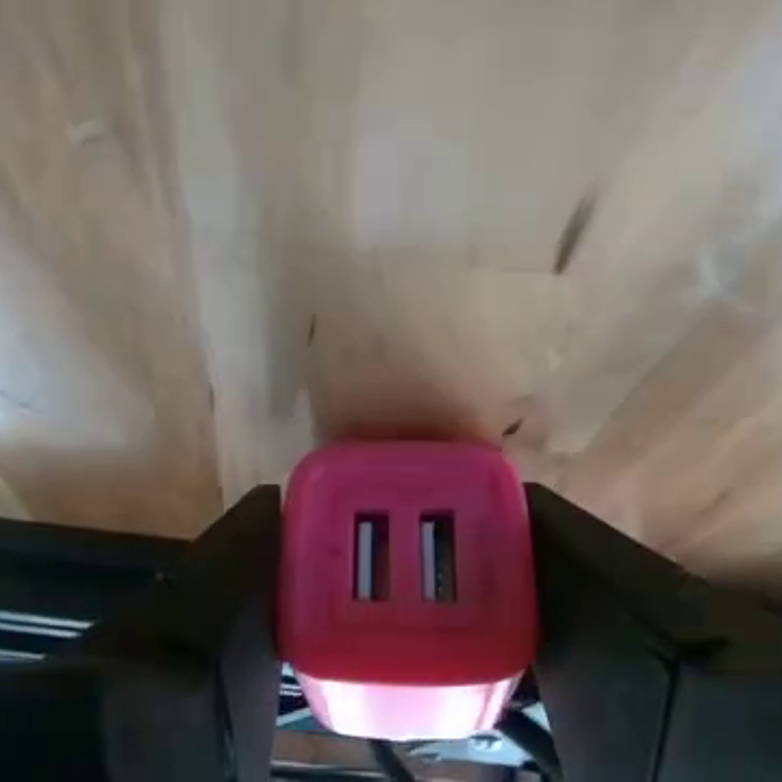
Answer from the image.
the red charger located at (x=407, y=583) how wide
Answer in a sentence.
The breadth of the red charger located at (x=407, y=583) is about 3.2 centimetres.
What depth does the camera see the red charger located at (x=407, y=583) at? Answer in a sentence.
The distance between the lens and the red charger located at (x=407, y=583) is 8.9 centimetres.
